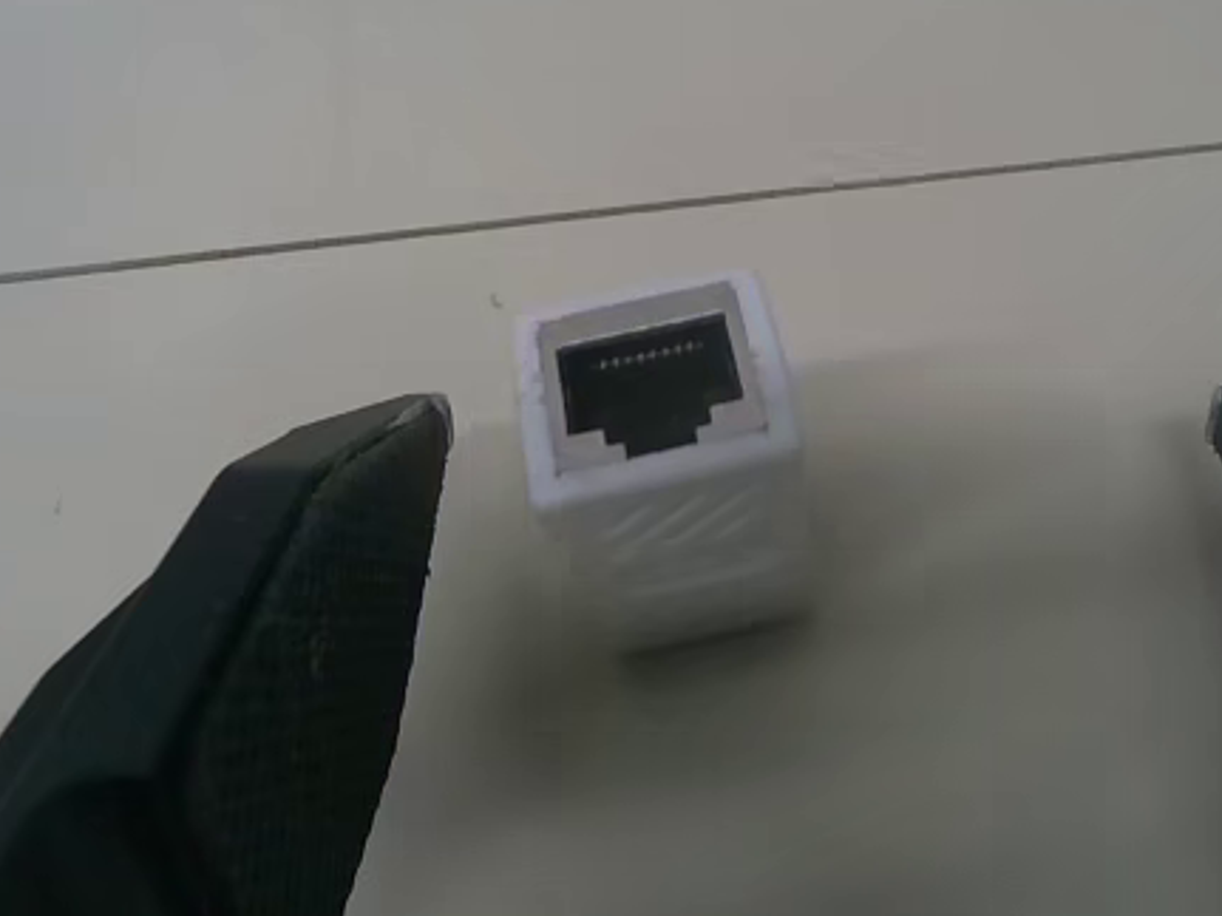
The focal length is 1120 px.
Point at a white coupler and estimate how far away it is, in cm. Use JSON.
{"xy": [664, 455], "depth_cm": 8.7}
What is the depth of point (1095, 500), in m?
0.111
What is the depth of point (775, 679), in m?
0.105
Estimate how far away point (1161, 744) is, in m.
0.097
